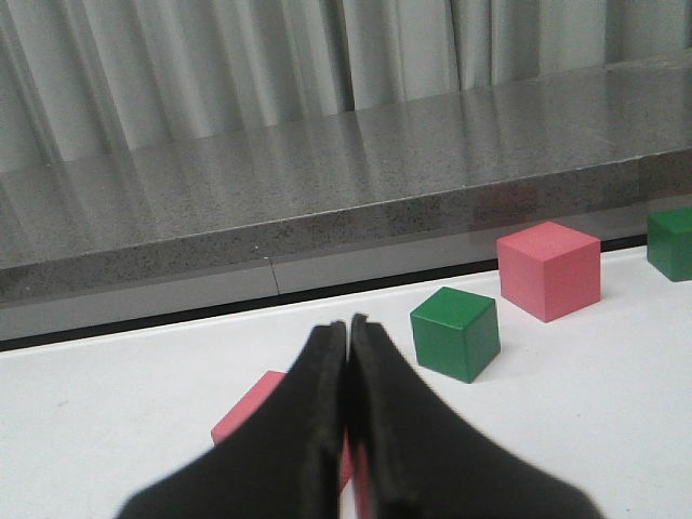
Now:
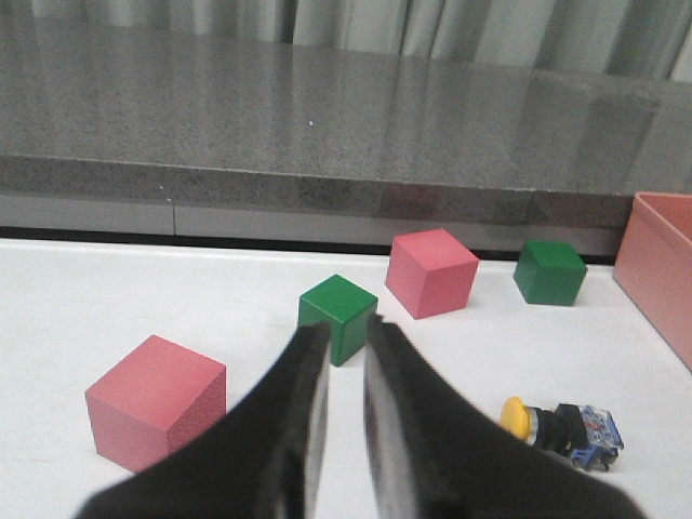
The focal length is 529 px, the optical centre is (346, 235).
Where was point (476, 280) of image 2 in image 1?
[603, 269]
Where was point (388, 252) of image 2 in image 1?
[496, 263]
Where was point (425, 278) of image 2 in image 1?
[543, 271]
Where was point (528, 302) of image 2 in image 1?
[673, 280]
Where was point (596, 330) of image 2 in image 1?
out of view
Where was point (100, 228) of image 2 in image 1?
[209, 302]
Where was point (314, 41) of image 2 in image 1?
[374, 103]
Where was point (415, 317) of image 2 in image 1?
[545, 320]
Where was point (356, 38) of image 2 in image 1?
[413, 90]
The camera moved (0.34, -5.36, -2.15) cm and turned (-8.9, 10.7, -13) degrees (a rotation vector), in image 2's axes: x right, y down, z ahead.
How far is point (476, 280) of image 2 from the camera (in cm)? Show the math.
In image 1: (603, 269)
Lens distortion: small
With the camera's turn undone = (603, 269) rotated by (8.9, -10.7, 13) degrees = (485, 230)
Parallax in y = 230 - 280 = -50 px
Pixels from centre = 230 - 235 = -5 px
Depth = (focal length × move down - pixels from centre × move ahead) / parallax = (529 × (-5.36) - (-5) × (-2.15)) / (-50) = (-2835.44 - 10.75) / (-50) = -2846.19 / (-50) = 56.9 cm
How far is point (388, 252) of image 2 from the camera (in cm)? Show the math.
In image 1: (496, 263)
Lens distortion: small
With the camera's turn undone = (496, 263) rotated by (8.9, -10.7, 13) degrees = (394, 203)
Parallax in y = 203 - 252 = -49 px
Pixels from centre = 203 - 235 = -32 px
Depth = (focal length × move down - pixels from centre × move ahead) / parallax = (529 × (-5.36) - (-32) × (-2.15)) / (-49) = (-2835.44 - 68.8) / (-49) = -2904.24 / (-49) = 59.3 cm
